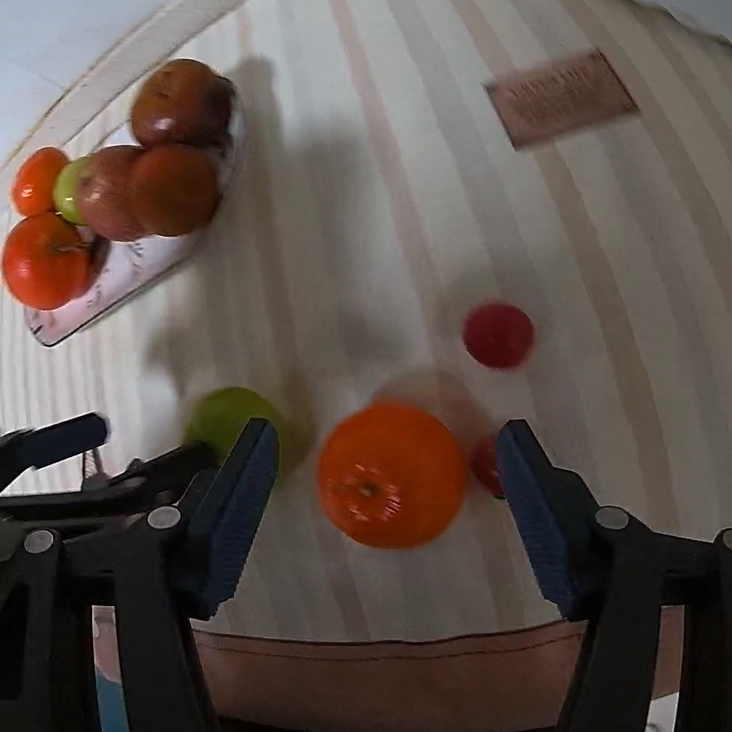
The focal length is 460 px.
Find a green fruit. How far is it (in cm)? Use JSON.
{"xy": [67, 181], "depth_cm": 26.5}
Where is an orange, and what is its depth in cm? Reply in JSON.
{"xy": [391, 478], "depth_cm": 16.3}
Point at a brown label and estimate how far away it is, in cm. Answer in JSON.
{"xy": [559, 98], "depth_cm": 21.1}
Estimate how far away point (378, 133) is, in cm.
24.6
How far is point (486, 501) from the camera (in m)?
0.191
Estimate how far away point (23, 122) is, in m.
0.349
